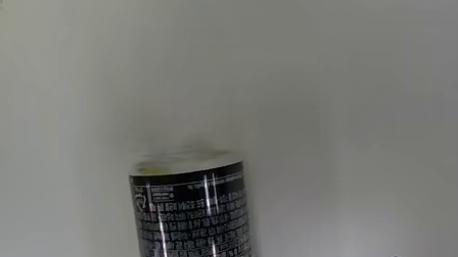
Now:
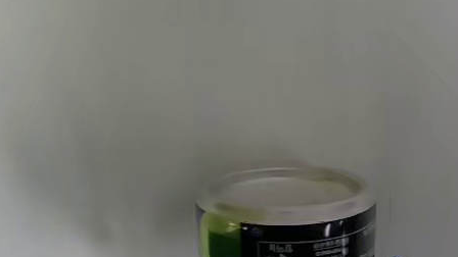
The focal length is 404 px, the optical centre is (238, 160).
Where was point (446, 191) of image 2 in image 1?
[350, 165]
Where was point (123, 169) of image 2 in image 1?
[126, 159]
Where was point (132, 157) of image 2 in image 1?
[132, 150]
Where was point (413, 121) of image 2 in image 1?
[322, 117]
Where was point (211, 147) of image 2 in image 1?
[185, 141]
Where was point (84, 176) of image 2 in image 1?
[100, 165]
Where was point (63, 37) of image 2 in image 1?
[86, 70]
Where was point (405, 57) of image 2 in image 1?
[312, 73]
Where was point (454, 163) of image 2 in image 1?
[354, 145]
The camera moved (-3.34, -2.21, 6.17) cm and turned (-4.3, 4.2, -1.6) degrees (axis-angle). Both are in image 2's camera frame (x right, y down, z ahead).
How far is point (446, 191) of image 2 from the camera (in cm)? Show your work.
Same point in image 1: (350, 165)
Lens distortion: small
With the camera's turn undone = (350, 165) rotated by (4.3, -4.2, 1.6) degrees = (319, 137)
Shift in x = 319 - 446 = -127 px
Pixels from centre = 319 - 238 = 81 px
Depth = (focal length × move right - pixels from centre × move ahead) / shift = (404 × (-3.34) - 81 × 6.17) / (-127) = (-1349.36 - 499.77) / (-127) = -1849.13 / (-127) = 14.6 cm
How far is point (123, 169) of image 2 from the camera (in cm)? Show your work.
Same point in image 1: (126, 159)
Lens distortion: small
With the camera's turn undone = (126, 159) rotated by (4.3, -4.2, 1.6) degrees = (93, 125)
Shift in y = 125 - 169 = -44 px
Pixels from centre = 125 - 160 = -35 px
Depth = (focal length × move down - pixels from centre × move ahead) / shift = (404 × (-2.21) - (-35) × 6.17) / (-44) = (-892.84 - (-215.95)) / (-44) = -676.89 / (-44) = 15.4 cm
